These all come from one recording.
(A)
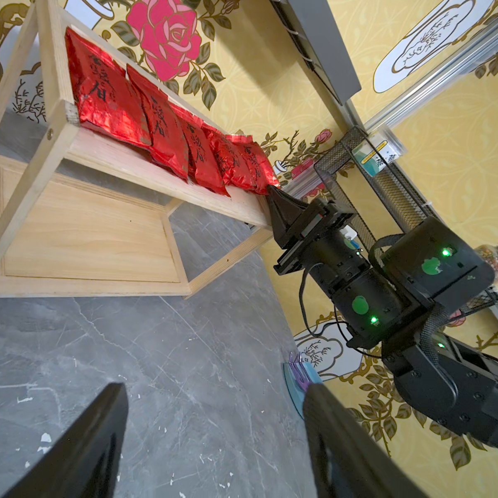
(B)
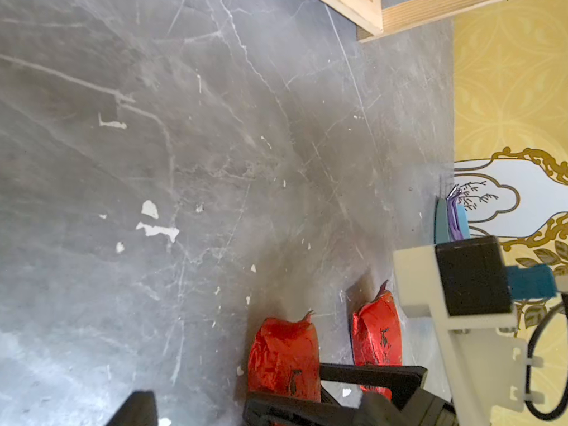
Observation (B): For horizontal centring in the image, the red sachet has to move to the left.
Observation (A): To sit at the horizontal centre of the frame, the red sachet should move right.
